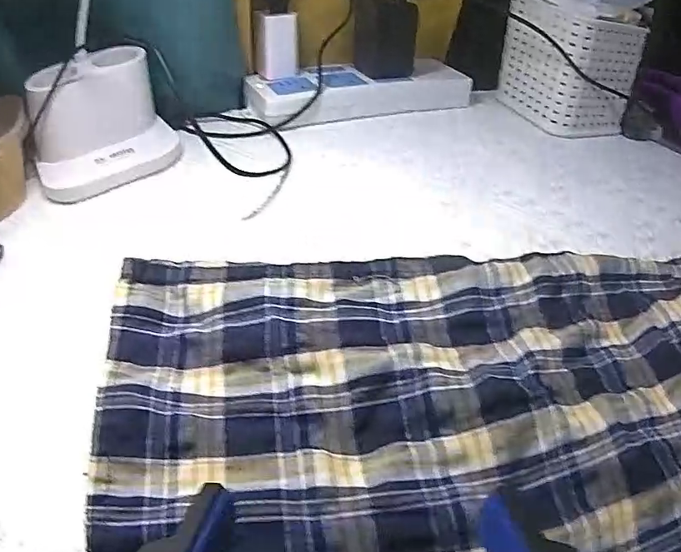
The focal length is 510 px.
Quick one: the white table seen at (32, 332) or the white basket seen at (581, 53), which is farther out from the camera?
The white basket.

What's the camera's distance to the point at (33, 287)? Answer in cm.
24.3 centimetres.

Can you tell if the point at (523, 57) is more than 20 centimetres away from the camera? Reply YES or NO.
YES.

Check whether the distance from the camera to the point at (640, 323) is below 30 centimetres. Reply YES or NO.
YES.

